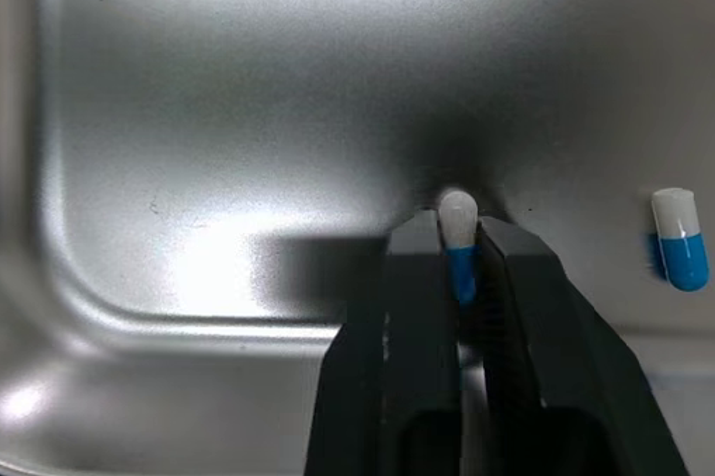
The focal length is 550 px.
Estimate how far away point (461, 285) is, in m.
0.10
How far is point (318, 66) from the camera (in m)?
0.10
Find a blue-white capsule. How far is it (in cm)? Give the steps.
Pixel: (681, 240)
Edge pixels: (670, 189), (691, 289)
Apparent size = sqrt((691 - 670)^2 + (289 - 189)^2) = 102 px
Actual size ≈ 1.9 cm
Depth = focal length * actual size / apparent size = 550 * 1.9 / 102 = 10.2 cm
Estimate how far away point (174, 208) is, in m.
0.10
